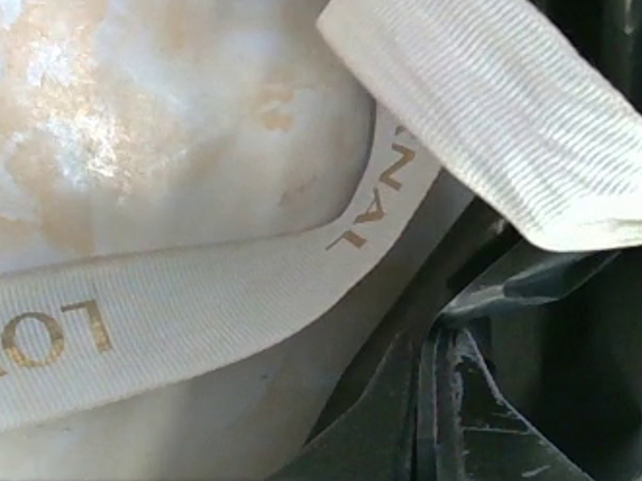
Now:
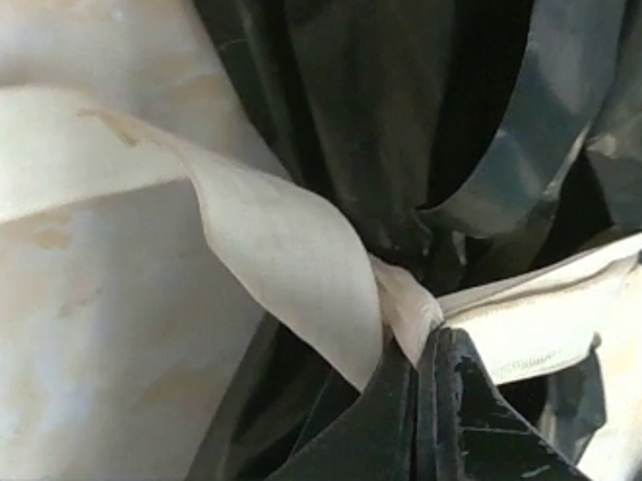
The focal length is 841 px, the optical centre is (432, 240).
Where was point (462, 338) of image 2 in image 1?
moved
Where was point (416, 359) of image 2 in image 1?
moved
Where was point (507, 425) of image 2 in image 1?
on the gripper
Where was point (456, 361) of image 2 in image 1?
on the gripper
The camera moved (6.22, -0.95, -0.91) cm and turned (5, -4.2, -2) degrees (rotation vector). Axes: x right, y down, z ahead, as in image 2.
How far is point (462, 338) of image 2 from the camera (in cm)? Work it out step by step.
Match in image 1: it moved, so can't triangulate
Depth ≈ 14.0 cm
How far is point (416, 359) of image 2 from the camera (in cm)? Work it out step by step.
Match in image 1: it moved, so can't triangulate
Depth ≈ 13.0 cm
